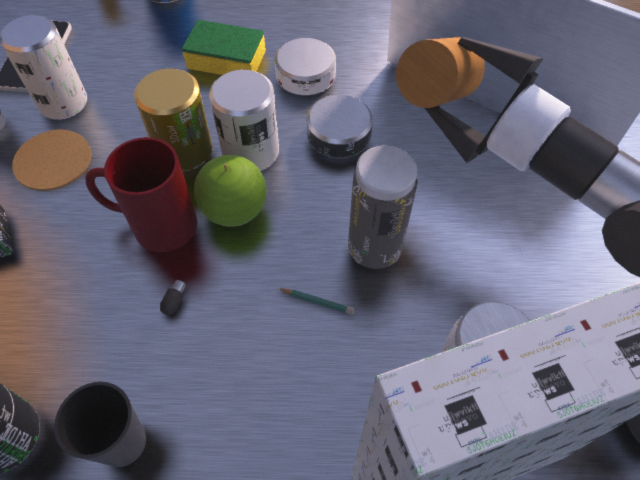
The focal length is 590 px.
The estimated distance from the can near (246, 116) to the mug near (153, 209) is 147 mm.
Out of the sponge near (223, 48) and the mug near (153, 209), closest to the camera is the mug.
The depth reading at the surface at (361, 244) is 641 mm.
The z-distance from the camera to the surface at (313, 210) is 723 mm.
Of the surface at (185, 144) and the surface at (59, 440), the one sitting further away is the surface at (185, 144).
